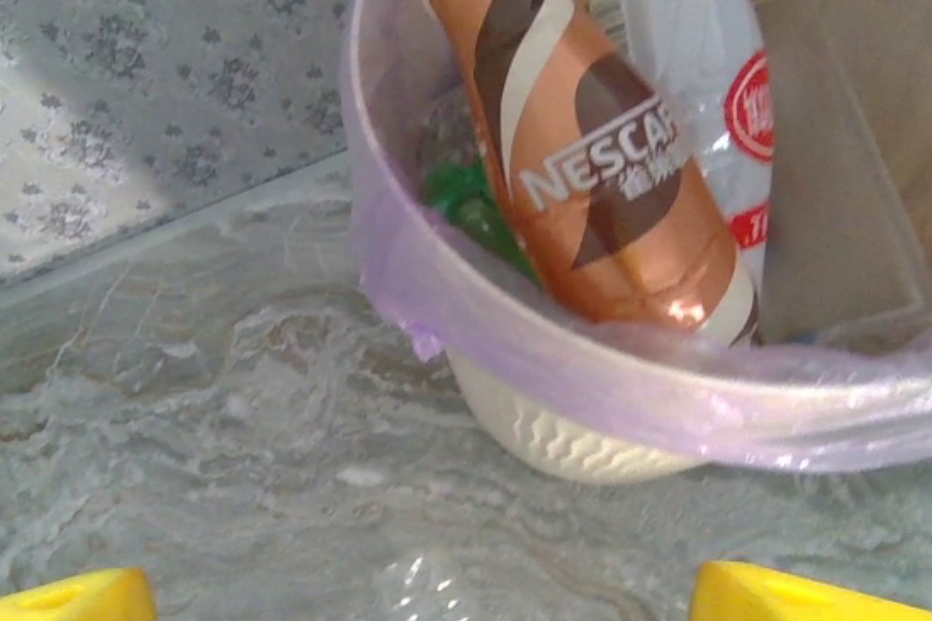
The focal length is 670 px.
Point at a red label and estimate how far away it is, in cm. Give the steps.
Pixel: (749, 114)
Edges: (749, 60), (749, 155)
Span in pixels = 155 - 60 = 95 px
True span ≈ 2.9 cm
Depth = focal length × true span / span in pixels = 670 × 2.9 / 95 = 20.5 cm
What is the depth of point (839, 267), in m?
0.24
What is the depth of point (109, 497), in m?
0.50
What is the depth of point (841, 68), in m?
0.27
